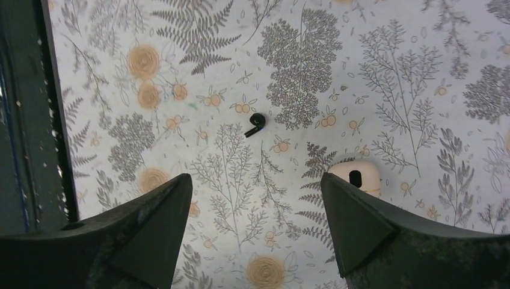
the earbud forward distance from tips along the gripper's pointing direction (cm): 13
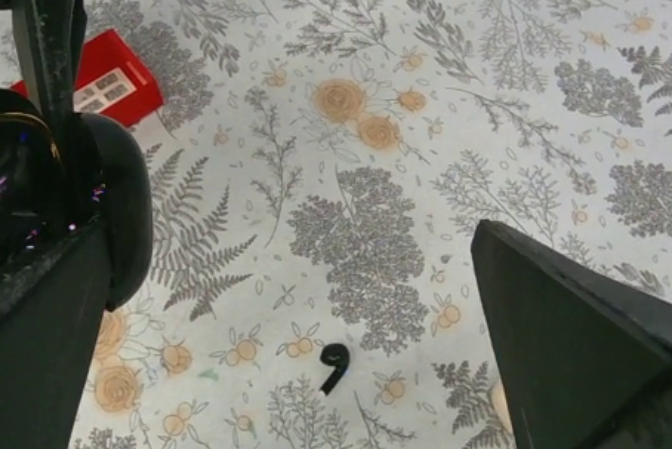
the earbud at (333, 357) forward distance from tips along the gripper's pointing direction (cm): 8
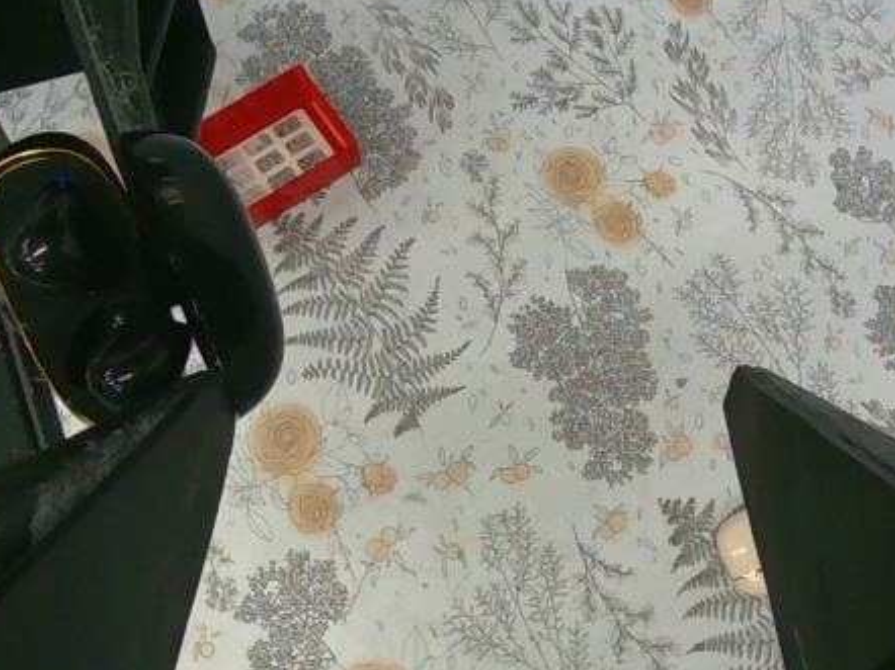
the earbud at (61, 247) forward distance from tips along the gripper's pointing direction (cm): 1
